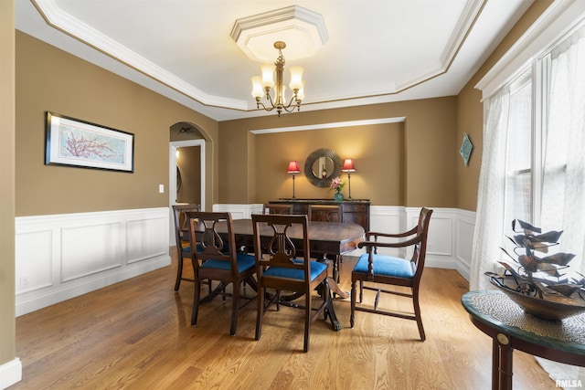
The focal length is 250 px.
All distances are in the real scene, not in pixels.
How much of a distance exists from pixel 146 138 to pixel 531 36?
4010 millimetres

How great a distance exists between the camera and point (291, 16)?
2.07 metres

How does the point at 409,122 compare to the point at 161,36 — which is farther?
the point at 409,122

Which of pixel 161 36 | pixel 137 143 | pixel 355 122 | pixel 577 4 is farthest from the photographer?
pixel 355 122

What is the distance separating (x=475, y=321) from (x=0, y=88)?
2545 mm

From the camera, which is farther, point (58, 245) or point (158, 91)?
point (158, 91)

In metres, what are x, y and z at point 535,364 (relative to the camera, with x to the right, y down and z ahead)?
(1.54, 1.08, 1.61)

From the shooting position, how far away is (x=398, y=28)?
7.62 ft

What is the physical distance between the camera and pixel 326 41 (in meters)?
2.49

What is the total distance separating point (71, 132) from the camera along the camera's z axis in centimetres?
257

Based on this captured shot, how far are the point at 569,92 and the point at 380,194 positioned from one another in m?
2.83

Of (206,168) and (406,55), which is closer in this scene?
(406,55)

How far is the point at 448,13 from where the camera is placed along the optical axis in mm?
2113

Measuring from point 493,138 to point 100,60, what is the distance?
4.01 meters

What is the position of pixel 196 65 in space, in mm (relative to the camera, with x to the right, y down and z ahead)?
(-1131, -1537, 3008)

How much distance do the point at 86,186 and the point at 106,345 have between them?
1.73 metres

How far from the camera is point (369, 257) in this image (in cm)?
196

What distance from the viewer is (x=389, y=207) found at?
4.16m

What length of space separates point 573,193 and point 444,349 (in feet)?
4.08

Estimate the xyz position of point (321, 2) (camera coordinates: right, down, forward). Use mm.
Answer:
(228, -1528, 2012)

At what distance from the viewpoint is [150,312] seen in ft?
7.47

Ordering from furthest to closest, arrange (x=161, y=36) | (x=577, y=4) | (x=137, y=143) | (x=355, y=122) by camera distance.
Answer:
(x=355, y=122) > (x=137, y=143) > (x=161, y=36) > (x=577, y=4)

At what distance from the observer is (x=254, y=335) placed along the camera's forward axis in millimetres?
1932
